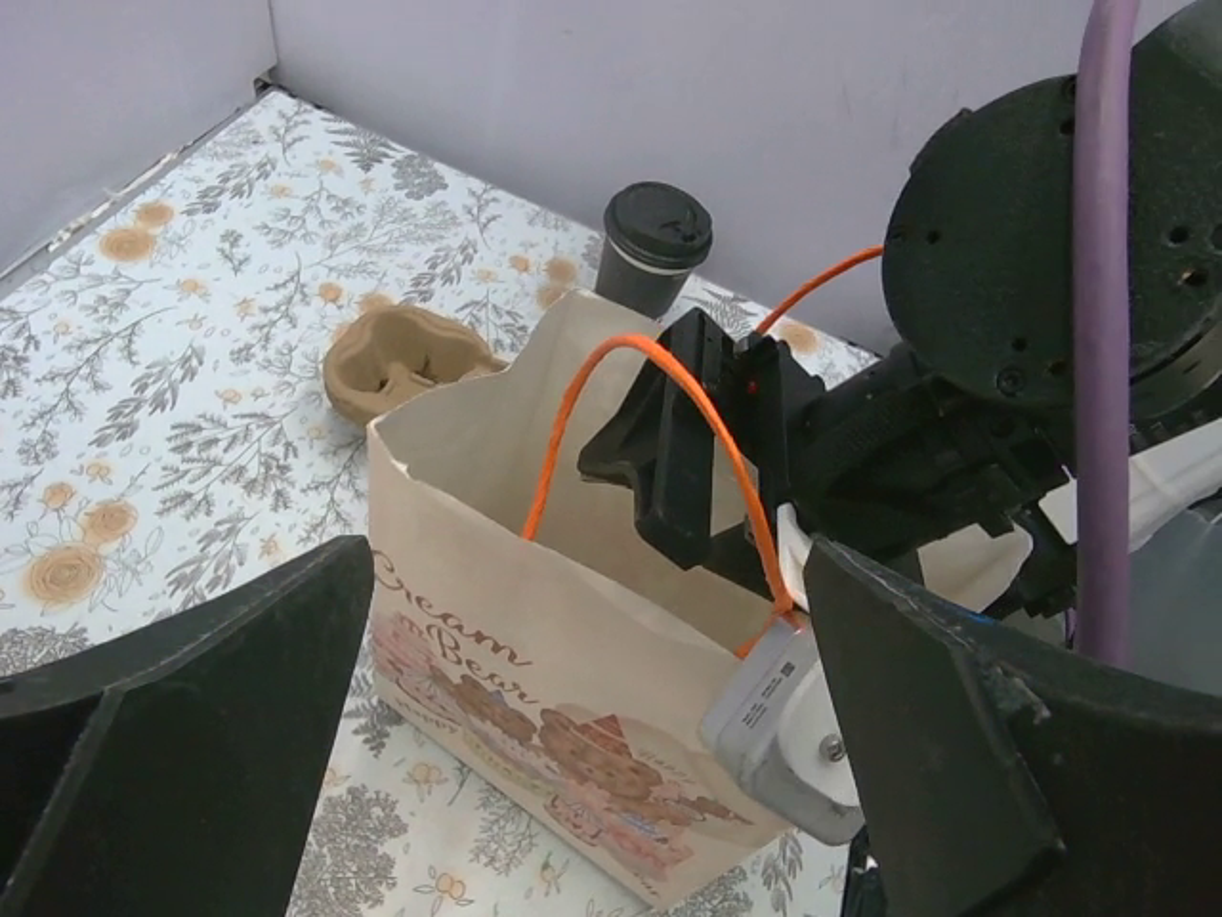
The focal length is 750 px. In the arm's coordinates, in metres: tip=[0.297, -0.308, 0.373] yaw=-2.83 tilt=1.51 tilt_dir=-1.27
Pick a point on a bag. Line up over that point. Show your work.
Bag: pixel (562, 660)
Spot straight below the gripper: (450, 850)
Offset right in the image: about 0.021 m
Offset up in the image: about 0.032 m
Image right, in the arm's axes = (cos(yaw), sin(yaw)) = (cos(-2.83), sin(-2.83)) = (-0.952, -0.307)
Image up, in the arm's axes = (-sin(yaw), cos(yaw)) = (0.307, -0.952)
Move = offset right * image right + offset up * image up = 0.021 * (-0.952, -0.307) + 0.032 * (0.307, -0.952) = (-0.010, -0.037) m
Goal = tip + move = (0.297, -0.308) + (-0.010, -0.037) = (0.287, -0.345) m
Distance to move = sqrt((-0.010)^2 + (-0.037)^2) = 0.038 m
Lined up before moving (within 0.02 m)? 0.038 >= 0.02, so no
